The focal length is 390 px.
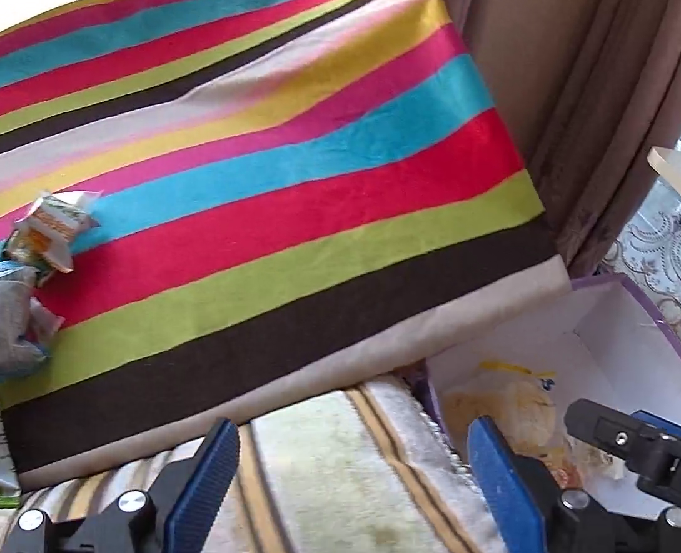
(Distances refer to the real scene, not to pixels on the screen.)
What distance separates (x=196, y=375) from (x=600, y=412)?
208 mm

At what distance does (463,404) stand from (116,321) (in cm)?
28.9

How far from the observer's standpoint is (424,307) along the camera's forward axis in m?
0.251

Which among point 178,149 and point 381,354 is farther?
point 178,149

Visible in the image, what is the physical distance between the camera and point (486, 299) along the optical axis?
263 millimetres

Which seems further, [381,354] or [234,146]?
[234,146]

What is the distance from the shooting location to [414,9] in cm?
35.3

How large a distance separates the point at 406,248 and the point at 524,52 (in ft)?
2.132

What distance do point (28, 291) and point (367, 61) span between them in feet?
1.233

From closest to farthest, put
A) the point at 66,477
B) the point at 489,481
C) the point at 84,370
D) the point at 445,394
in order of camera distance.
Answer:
the point at 489,481, the point at 66,477, the point at 84,370, the point at 445,394

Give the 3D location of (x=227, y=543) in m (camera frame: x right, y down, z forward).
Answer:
(-0.043, 0.095, 0.112)

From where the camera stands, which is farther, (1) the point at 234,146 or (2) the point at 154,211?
(1) the point at 234,146

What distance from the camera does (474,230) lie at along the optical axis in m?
0.312

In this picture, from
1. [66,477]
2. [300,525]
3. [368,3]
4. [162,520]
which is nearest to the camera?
[162,520]

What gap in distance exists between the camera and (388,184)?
33.8cm

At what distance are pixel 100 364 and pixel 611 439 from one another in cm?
27.1

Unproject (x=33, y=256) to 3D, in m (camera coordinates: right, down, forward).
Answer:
(-0.210, -0.022, 0.203)

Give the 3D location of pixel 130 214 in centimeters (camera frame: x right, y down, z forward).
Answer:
(-17.2, -5.6, 28.3)

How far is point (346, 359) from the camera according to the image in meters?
0.219

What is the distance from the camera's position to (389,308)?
9.71 inches

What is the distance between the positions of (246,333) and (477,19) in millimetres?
608

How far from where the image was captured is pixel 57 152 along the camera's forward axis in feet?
1.111

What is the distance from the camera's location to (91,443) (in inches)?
6.46
